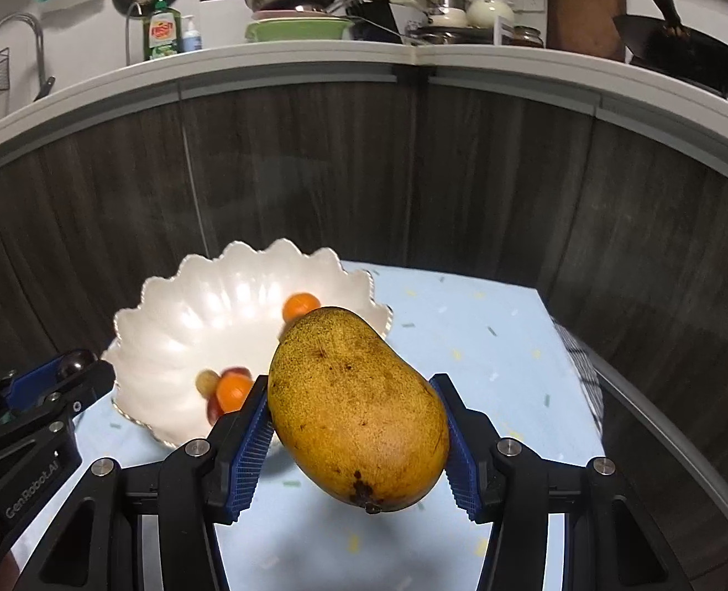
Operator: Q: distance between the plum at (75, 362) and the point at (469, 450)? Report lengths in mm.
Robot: I get 189 millimetres.
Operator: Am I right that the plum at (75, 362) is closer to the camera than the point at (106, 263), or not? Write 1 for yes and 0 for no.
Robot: 1
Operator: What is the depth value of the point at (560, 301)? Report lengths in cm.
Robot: Around 45 centimetres.
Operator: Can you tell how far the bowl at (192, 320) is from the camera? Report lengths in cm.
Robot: Close to 37 centimetres.
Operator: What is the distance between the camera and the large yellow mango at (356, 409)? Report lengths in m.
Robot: Approximately 0.09 metres.
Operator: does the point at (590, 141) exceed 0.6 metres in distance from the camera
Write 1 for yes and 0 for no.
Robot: 0
